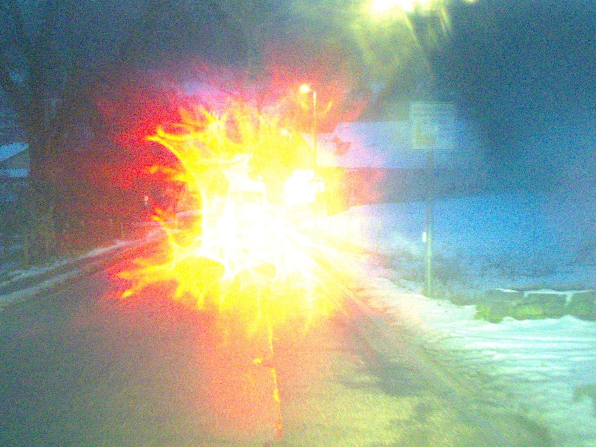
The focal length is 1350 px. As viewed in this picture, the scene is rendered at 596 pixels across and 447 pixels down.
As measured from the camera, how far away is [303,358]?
13328 millimetres

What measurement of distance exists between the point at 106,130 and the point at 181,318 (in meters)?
29.1

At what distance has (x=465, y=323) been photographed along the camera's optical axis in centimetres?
1580

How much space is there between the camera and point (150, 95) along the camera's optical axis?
43862 mm

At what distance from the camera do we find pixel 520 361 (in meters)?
12.8

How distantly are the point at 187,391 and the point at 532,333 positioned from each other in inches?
202

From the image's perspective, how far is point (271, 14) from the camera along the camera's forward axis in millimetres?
45891

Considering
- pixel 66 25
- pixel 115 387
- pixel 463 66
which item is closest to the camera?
pixel 115 387

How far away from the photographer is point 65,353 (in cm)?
1395

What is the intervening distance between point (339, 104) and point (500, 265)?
132ft

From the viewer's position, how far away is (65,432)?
901 centimetres

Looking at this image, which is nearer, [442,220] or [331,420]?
[331,420]

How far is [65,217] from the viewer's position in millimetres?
45903

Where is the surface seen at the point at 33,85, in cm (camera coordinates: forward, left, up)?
(4597, 902, 466)

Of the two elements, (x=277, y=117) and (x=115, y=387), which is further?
(x=277, y=117)

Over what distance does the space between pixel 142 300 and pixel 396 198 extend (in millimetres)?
51913

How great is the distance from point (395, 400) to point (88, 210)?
47483 millimetres

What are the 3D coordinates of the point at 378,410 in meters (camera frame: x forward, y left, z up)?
(9.86, -0.58, -1.35)

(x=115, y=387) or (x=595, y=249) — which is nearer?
(x=115, y=387)

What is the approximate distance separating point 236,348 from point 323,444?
5535mm

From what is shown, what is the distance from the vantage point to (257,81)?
71948 millimetres

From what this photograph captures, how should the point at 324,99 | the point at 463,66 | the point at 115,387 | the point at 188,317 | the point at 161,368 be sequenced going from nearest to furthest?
the point at 115,387 < the point at 161,368 < the point at 188,317 < the point at 463,66 < the point at 324,99

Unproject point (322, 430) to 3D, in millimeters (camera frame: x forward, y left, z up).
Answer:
(9061, -165, -1372)
